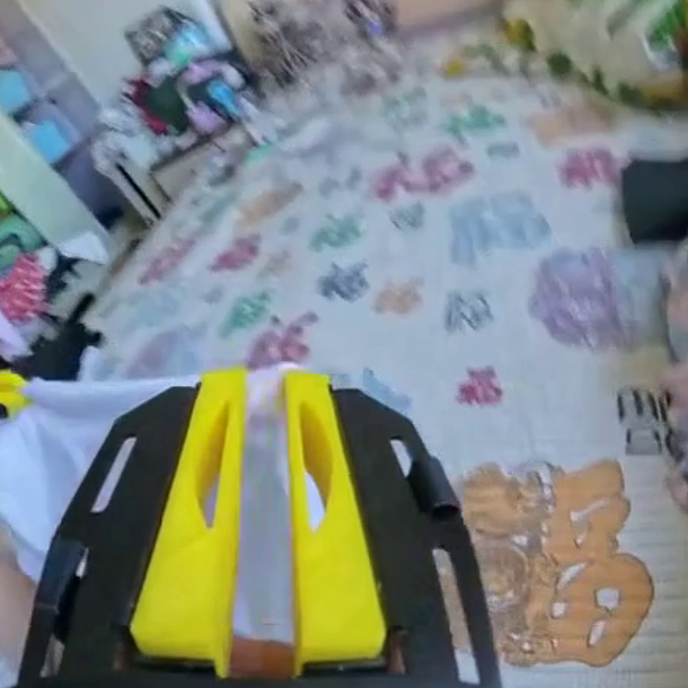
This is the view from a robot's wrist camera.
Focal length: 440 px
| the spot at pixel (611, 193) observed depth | 51.5 centimetres |
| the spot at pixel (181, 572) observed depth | 6.1 centimetres |
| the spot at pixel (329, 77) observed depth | 132.8 centimetres |
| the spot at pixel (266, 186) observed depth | 101.3 centimetres |
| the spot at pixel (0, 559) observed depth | 46.7 centimetres |
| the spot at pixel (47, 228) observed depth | 210.0 centimetres |
